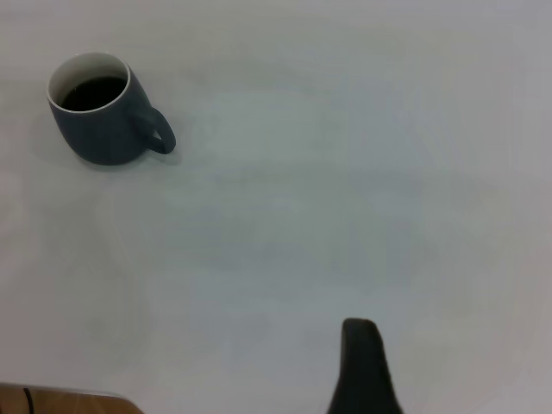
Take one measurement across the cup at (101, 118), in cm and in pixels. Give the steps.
Real size ~ 9.2 cm
Opposite edges: (67, 142), (142, 90)
Apparent size = sqrt((142 - 67)**2 + (142 - 90)**2) = 91 px
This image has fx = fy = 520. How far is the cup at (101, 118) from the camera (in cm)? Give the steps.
Distance from the camera = focal length * real size / apparent size = 520 * 9.2 / 91 = 52.6 cm
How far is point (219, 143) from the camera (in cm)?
57.6
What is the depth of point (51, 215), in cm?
53.4
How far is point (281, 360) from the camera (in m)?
0.461
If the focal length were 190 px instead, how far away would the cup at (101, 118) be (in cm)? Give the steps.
Distance from the camera = focal length * real size / apparent size = 190 * 9.2 / 91 = 19.2 cm
